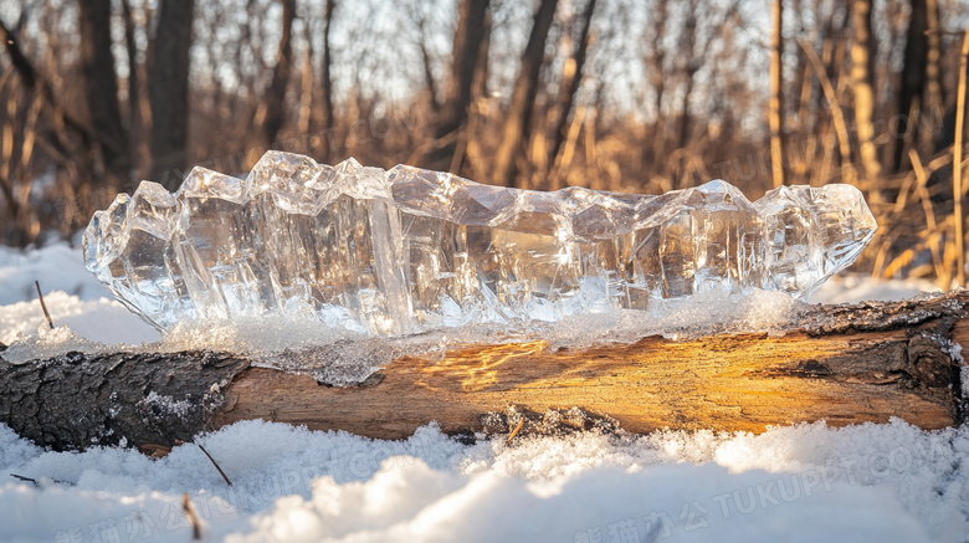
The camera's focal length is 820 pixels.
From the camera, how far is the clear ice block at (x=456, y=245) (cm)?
56.2 cm
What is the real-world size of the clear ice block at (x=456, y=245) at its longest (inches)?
21.3 in
